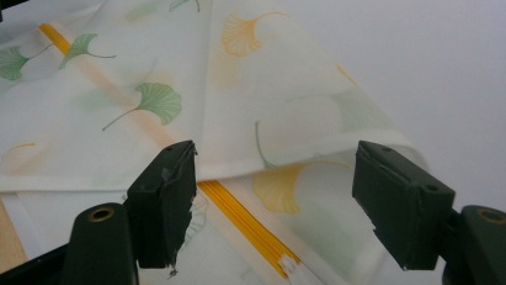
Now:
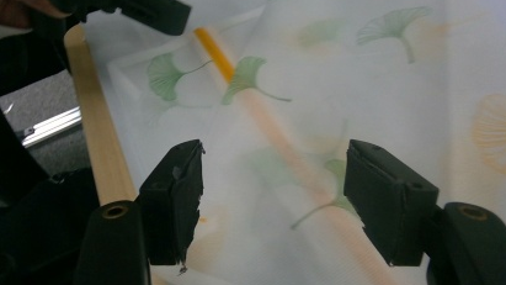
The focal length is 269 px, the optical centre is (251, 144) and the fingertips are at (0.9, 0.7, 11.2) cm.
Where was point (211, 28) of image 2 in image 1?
[55, 23]
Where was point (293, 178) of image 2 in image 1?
[111, 101]
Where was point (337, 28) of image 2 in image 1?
[157, 4]
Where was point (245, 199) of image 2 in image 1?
[71, 123]
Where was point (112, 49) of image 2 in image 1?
out of view
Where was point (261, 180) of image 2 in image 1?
[86, 108]
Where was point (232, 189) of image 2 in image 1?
[61, 120]
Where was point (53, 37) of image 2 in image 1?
out of view
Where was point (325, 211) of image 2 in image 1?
[131, 114]
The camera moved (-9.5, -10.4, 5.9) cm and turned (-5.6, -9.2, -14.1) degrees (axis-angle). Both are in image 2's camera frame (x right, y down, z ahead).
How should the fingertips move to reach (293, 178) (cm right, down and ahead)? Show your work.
Same point in image 1: (111, 101)
Lens distortion: small
Corrected for the turn = (111, 101) rotated by (5.6, 9.2, 14.1) degrees = (176, 51)
Parallax in y = 51 − 178 = -127 px
Pixels from centre = 51 − 144 = -93 px
Depth = (focal length × move down − pixels from centre × move ahead) ÷ parallax = (269 × (-10.4) − (-93) × 5.9) ÷ (-127) = (-2797.6 − (-548.7)) ÷ (-127) = -2248.9 ÷ (-127) = 17.7 cm
Right of the camera = (x − centre x) × depth ÷ focal length = (293 − 251) × 17.7 ÷ 269 = 2.8 cm
Down from the camera = (y − centre y) × depth ÷ focal length = (178 − 144) × 17.7 ÷ 269 = 2.2 cm
From the fingertips = (right, down, depth) − fingertips = (2.8, 2.2, 17.7) − (0.9, 0.7, 11.2) = (1.9, 1.5, 6.5) cm
If I closed now, would that point be between the fingertips? no
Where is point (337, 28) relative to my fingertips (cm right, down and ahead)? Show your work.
Same point in image 1: (157, 4)
Lens distortion: small
Corrected for the turn = (157, 4) rotated by (5.6, 9.2, 14.1) degrees = (239, -40)
Parallax in x = 239 − 337 = -98 px
Pixels from centre = 239 − 251 = -12 px
Depth = (focal length × move right − pixels from centre × move ahead) ÷ parallax = (269 × (-9.5) − (-12) × 5.9) ÷ (-98) = (-2555.5 − (-70.8)) ÷ (-98) = -2484.7 ÷ (-98) = 25.4 cm
Right of the camera = (x − centre x) × depth ÷ focal length = (337 − 251) × 25.4 ÷ 269 = 8.1 cm
Down from the camera = (y − centre y) × depth ÷ focal length = (28 − 144) × 25.4 ÷ 269 = -11.0 cm
From the fingertips = (right, down, depth) − fingertips = (8.1, -11.0, 25.4) − (0.9, 0.7, 11.2) = (7.2, -11.7, 14.2) cm
If I closed now, would that point be between the fingertips? no
